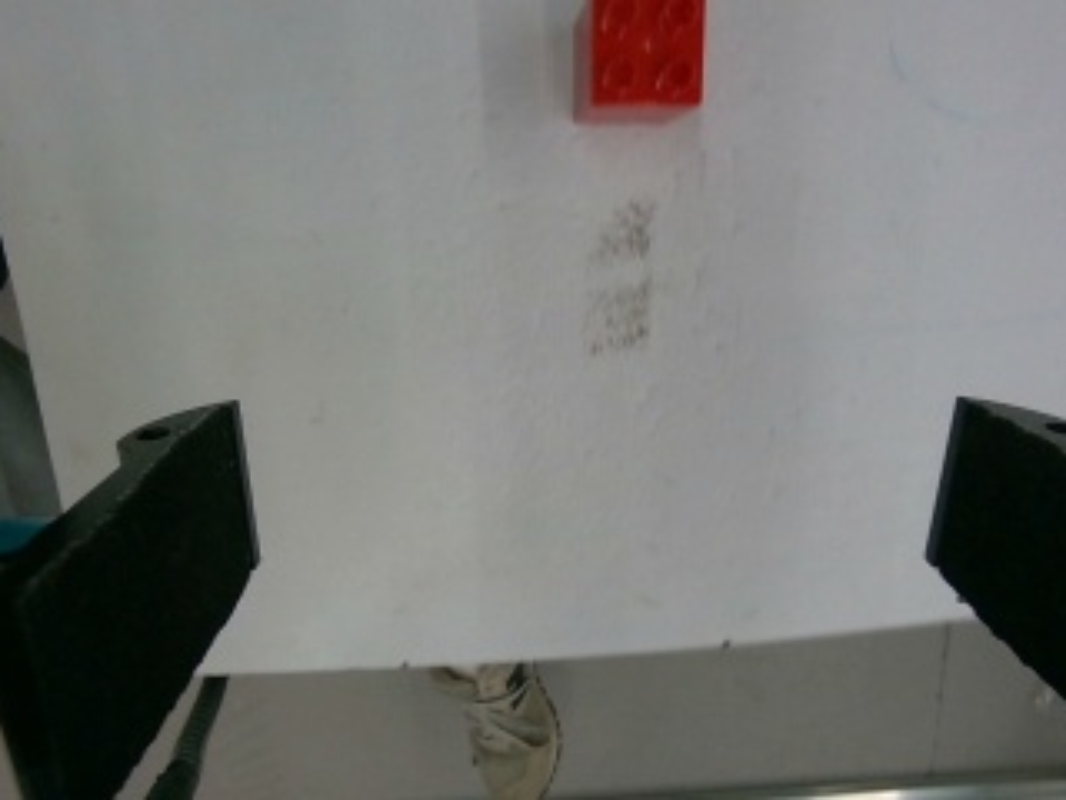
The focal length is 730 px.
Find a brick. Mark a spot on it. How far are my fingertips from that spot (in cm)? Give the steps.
Where the fingertips would meet: pixel (569, 441), depth ≈ 11.2 cm
Brick: pixel (641, 55), depth ≈ 20.2 cm
Ahead = object depth - fingertip depth = 20.2 - 11.2 = 9.0 cm
Right of the fingertips ≈ 2.7 cm
Down from the fingertips ≈ -10.3 cm
Total distance = sqrt(ahead^2 + right^2 + down^2) = sqrt(9.0^2 + 2.7^2 + (-10.3)^2) = 13.9 cm
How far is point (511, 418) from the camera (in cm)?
26.6
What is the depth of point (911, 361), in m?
0.273
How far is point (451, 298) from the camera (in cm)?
25.4
